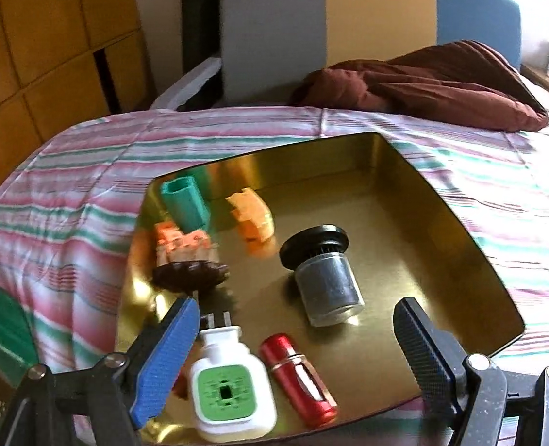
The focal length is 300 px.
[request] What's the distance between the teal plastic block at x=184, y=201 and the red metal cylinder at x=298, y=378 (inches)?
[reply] 7.9
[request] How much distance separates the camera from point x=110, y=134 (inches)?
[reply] 22.1
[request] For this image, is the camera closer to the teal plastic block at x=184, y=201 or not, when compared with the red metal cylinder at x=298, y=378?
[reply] no
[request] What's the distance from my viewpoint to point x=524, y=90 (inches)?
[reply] 15.9
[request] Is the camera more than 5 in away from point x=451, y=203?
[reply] yes
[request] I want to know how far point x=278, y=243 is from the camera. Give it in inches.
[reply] 11.7
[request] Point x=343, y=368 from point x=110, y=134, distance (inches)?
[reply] 24.6
